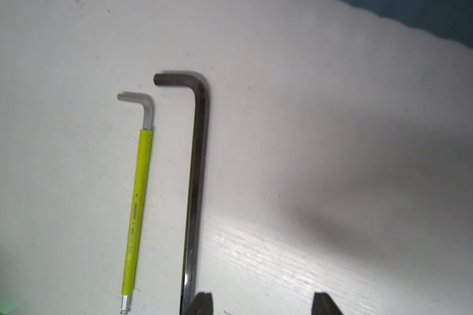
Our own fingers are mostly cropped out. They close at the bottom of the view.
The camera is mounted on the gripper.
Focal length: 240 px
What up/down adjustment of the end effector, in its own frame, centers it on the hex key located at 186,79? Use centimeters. up 6.9 cm
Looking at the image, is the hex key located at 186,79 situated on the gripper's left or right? left
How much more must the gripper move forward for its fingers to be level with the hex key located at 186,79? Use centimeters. roughly 11.4 cm
